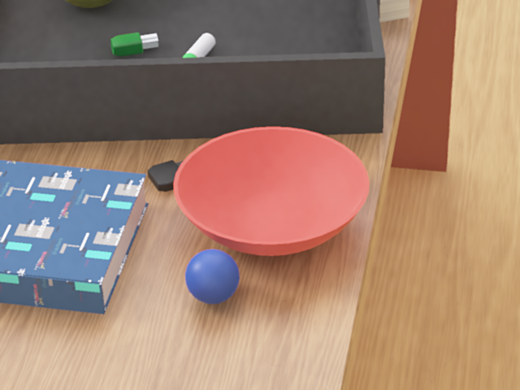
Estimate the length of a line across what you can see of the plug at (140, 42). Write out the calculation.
Physical size ≈ 4.3 cm
Opposite edges: (111, 47), (158, 40)
Size in pixels = √((158 - 111)² + (47 - 40)²) = 48 px
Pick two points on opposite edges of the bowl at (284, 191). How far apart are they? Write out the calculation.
Physical size ≈ 14.8 cm
Opposite edges: (174, 191), (368, 191)
Size in pixels = 368 - 174 = 194 px
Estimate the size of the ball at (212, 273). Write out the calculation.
Physical size ≈ 3.9 cm
Opposite edges: (212, 249), (212, 303)
Size in pixels = 303 - 249 = 54 px
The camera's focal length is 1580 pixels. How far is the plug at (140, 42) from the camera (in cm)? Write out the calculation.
Distance = focal length × physical size / size in pixels = 1580 × 4.3 / 48 = 141.5 cm
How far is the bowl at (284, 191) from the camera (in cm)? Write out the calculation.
Distance = focal length × physical size / size in pixels = 1580 × 14.8 / 194 = 120.5 cm
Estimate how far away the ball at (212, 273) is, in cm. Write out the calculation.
Distance = focal length × physical size / size in pixels = 1580 × 3.9 / 54 = 114.1 cm
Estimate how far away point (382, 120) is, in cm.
132.0
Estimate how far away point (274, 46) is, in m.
1.435
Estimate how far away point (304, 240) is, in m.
1.153
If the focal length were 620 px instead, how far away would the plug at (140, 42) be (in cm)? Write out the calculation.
Distance = focal length × physical size / size in pixels = 620 × 4.3 / 48 = 55.5 cm
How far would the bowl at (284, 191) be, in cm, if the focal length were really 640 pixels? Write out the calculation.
Distance = focal length × physical size / size in pixels = 640 × 14.8 / 194 = 48.8 cm
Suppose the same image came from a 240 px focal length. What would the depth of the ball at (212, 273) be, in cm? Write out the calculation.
Distance = focal length × physical size / size in pixels = 240 × 3.9 / 54 = 17.3 cm
